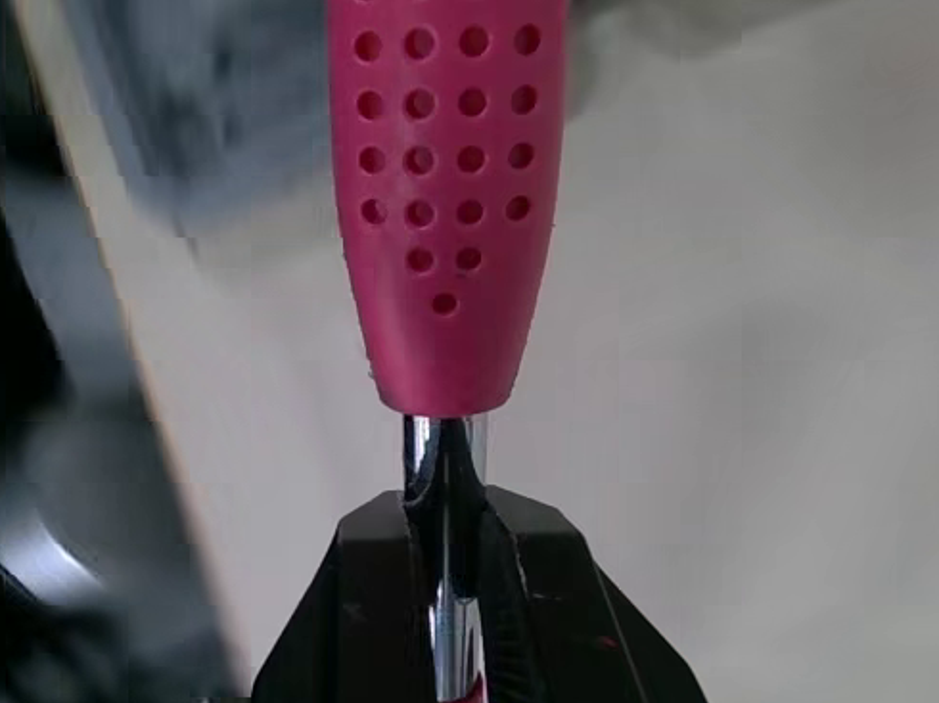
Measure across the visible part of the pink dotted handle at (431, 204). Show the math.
Real size ≈ 2.2 cm
Edge pixels: (338, 204), (554, 204)
Apparent size = 554 − 338 = 216 px
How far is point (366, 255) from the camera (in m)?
0.079
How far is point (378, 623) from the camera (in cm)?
6.7
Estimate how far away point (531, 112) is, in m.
0.071
